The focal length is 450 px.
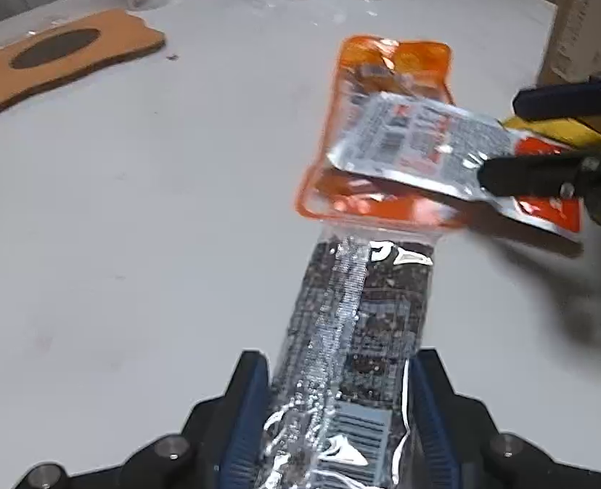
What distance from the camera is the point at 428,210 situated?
191 millimetres

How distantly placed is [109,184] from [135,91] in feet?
0.352

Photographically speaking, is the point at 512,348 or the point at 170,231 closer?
the point at 512,348

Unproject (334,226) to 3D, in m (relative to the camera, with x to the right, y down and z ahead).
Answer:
(0.014, -0.008, 0.184)

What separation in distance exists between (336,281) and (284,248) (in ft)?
0.113

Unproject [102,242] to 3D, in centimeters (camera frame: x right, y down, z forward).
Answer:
(-8.7, -0.1, 18.2)

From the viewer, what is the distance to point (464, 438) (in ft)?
0.273

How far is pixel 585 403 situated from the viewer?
0.413ft

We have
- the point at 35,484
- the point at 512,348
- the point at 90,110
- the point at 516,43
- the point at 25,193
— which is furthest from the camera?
the point at 516,43

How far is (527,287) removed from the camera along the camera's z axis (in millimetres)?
164

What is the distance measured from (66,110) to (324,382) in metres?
0.259

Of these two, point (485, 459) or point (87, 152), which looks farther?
point (87, 152)

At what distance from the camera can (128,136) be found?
24.3 cm

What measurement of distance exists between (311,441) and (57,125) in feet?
0.833

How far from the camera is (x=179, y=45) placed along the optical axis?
13.55 inches

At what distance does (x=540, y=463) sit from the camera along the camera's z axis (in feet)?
0.225

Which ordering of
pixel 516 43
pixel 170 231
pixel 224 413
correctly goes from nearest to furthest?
pixel 224 413 < pixel 170 231 < pixel 516 43

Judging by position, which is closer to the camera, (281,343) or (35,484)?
(35,484)

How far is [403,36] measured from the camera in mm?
362

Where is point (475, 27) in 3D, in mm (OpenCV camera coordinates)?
(183, -234, 408)

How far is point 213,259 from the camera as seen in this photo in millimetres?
176

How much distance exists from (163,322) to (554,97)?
21.0cm

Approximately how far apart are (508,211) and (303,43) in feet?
0.787
